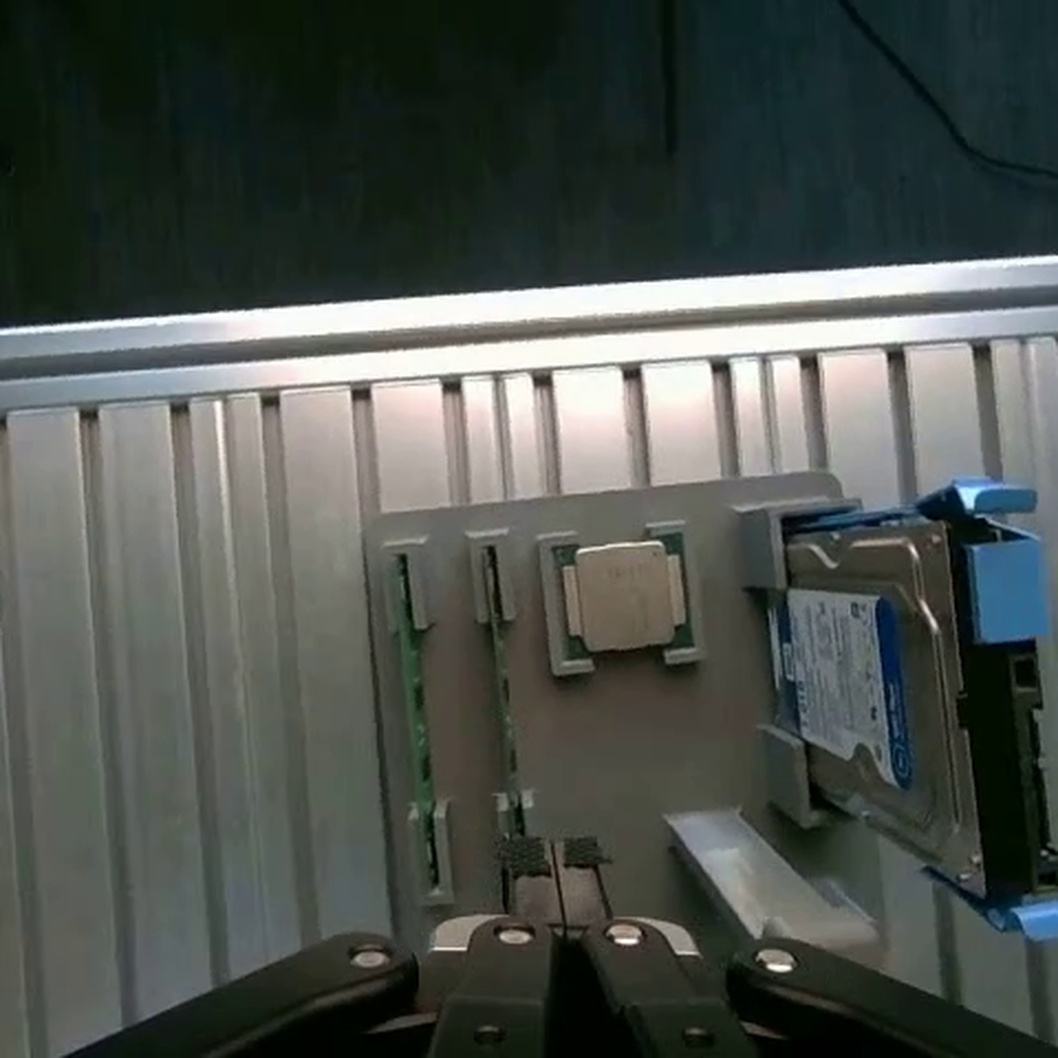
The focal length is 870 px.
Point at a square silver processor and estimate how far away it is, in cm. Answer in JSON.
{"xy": [624, 585], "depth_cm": 36.0}
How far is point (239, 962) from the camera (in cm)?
36.9
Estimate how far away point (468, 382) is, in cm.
38.3
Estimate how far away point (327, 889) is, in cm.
37.1
